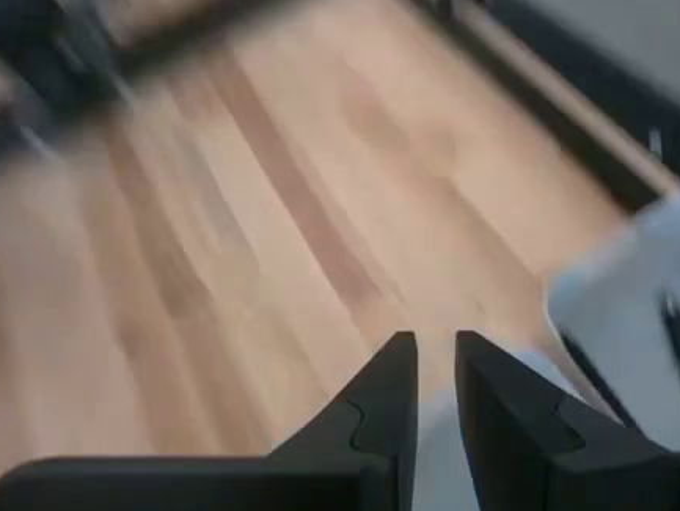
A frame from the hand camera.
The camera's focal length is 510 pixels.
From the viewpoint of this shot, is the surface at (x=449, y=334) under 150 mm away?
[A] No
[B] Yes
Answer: A
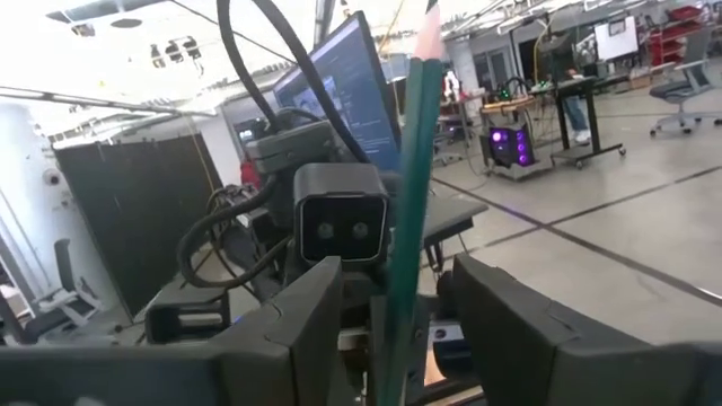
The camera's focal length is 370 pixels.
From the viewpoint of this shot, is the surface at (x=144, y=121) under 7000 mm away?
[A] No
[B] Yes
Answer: B
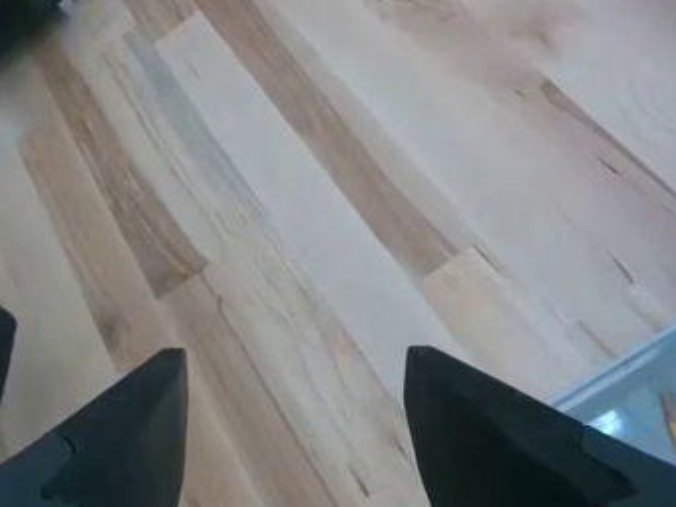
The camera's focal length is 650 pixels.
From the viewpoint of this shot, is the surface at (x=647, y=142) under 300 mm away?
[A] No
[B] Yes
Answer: A
